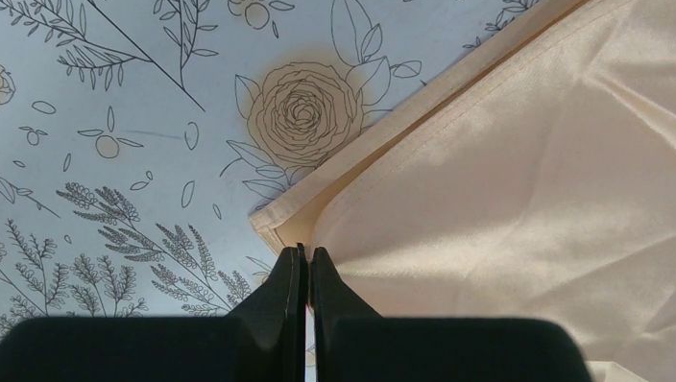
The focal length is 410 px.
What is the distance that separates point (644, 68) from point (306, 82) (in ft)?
0.392

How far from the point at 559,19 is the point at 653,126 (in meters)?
0.058

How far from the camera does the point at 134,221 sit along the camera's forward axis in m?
0.167

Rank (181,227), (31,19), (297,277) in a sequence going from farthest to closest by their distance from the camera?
(181,227)
(31,19)
(297,277)

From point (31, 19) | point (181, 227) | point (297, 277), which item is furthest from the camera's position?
point (181, 227)

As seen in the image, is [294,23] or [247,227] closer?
[294,23]

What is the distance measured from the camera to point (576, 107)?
0.514 feet

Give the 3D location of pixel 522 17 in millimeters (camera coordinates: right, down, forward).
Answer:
(62, -58, 142)

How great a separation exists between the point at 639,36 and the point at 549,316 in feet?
0.397

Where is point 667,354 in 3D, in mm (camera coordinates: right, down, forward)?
(159, 79, 205)

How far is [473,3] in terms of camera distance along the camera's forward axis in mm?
140

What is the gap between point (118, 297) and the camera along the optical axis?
0.182 metres

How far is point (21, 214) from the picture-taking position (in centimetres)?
16.3

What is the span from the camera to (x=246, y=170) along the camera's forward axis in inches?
6.30

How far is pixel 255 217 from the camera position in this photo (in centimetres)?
16.7

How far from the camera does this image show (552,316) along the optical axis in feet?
0.640

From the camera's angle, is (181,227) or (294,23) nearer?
(294,23)

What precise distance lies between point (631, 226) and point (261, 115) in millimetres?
158

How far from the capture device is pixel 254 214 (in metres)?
0.167

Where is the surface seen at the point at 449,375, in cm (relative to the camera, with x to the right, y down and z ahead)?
(0.8, 1.4, 3.1)

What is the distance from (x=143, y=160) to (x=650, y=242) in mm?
212

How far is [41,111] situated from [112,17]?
4.6cm
